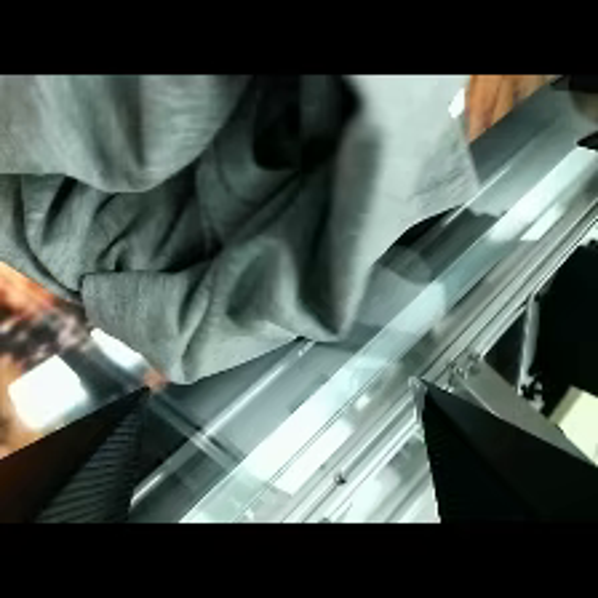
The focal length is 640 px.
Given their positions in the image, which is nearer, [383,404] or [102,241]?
[102,241]

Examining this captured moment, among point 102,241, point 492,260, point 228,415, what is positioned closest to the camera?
point 102,241

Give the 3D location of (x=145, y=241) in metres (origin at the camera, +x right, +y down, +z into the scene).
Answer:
(-0.053, -0.027, 0.257)

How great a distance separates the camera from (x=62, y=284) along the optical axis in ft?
0.794

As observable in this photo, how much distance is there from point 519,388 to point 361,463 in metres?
0.264

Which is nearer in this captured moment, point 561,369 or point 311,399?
point 311,399

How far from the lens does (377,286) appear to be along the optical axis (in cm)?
44.3

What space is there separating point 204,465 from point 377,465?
16.5cm

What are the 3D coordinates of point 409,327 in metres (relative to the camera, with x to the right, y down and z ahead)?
(0.094, 0.013, 0.462)

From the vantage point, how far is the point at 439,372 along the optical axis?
516mm

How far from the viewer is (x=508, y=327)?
570 millimetres

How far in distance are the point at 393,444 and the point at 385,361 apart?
74 mm

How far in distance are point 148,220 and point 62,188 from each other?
3.9 cm

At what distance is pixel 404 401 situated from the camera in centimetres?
50.5

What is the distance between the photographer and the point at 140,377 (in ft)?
0.974

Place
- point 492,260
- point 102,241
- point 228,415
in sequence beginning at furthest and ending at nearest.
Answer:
point 492,260 > point 228,415 > point 102,241

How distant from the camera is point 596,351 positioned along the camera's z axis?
1.903 ft

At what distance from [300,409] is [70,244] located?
20.5 centimetres

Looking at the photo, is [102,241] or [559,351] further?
[559,351]

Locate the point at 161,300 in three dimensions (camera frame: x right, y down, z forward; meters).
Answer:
(-0.048, -0.004, 0.261)

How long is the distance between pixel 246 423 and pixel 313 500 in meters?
0.106

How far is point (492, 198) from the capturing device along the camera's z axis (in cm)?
50.7

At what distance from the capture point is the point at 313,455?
0.433m
